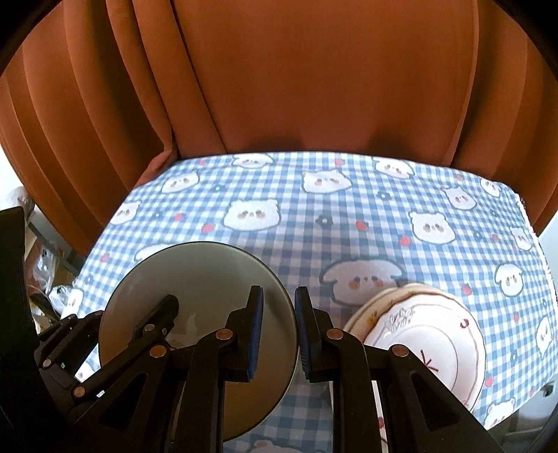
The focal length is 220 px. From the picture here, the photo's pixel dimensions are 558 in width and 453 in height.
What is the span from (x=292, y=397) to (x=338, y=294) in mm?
143

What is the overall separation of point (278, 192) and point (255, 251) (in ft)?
0.454

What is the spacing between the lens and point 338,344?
0.233 feet

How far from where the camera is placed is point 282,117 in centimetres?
42.0

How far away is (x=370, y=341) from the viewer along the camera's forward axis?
0.182 m

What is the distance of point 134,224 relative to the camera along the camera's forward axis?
15.51 inches

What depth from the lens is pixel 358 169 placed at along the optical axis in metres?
0.437

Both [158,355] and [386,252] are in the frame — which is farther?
[386,252]

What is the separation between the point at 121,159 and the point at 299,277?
587 millimetres

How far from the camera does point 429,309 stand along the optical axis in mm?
194

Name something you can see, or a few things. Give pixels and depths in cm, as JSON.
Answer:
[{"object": "tablecloth", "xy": [314, 216], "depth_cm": 35.8}, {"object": "rust-orange curtain", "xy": [296, 87], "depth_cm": 35.3}]

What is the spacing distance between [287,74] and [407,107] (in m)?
0.261

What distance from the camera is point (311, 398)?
0.191m

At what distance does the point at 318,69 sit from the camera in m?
0.312

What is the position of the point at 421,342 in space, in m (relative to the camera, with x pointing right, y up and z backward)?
(0.168, -0.121, -0.188)

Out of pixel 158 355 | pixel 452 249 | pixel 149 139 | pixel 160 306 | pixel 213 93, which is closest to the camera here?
pixel 158 355

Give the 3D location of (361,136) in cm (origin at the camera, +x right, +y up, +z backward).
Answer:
(19.3, 23.5, -42.7)

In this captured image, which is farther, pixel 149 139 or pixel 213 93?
pixel 149 139
